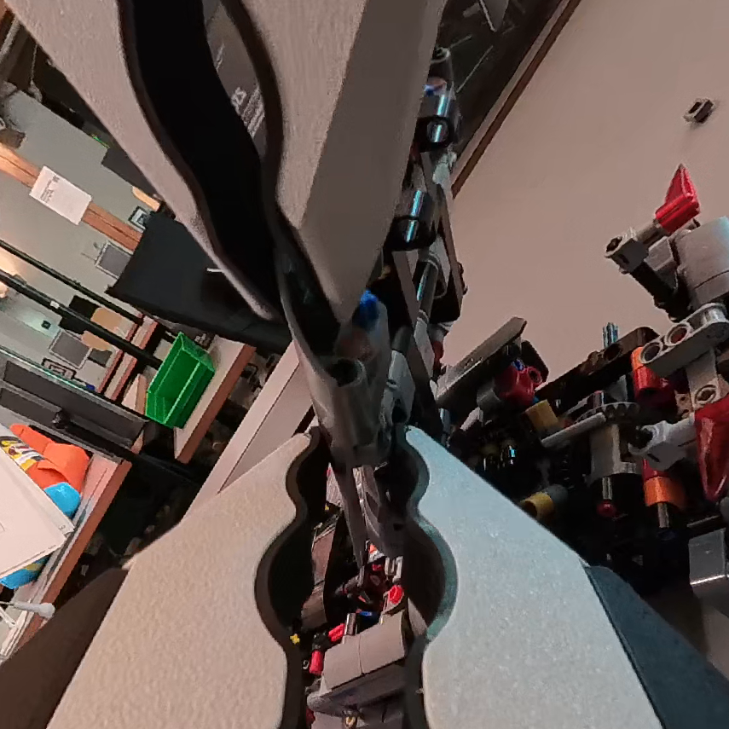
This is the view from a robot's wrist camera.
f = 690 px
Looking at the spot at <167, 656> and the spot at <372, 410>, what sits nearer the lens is the spot at <167, 656>.
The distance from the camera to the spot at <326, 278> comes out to 104 mm.
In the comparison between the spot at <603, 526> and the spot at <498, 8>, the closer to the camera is the spot at <603, 526>.
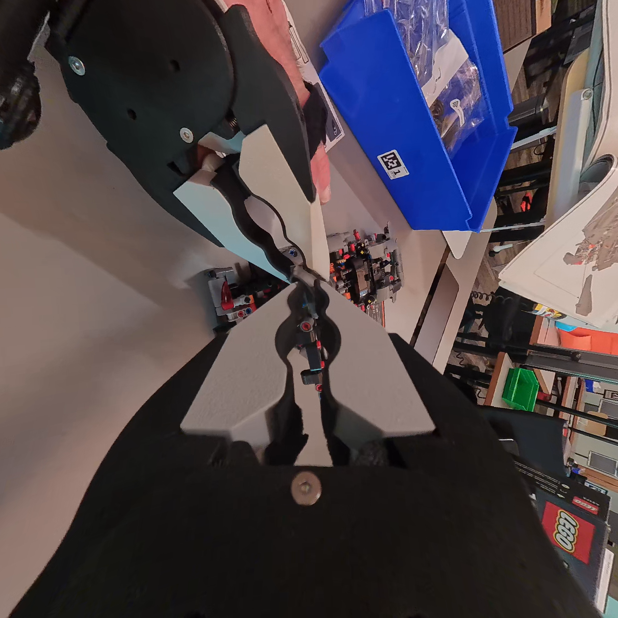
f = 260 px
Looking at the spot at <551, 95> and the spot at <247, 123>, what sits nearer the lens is the spot at <247, 123>.
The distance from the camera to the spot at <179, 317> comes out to 235 mm.
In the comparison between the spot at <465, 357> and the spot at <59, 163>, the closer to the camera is the spot at <59, 163>.
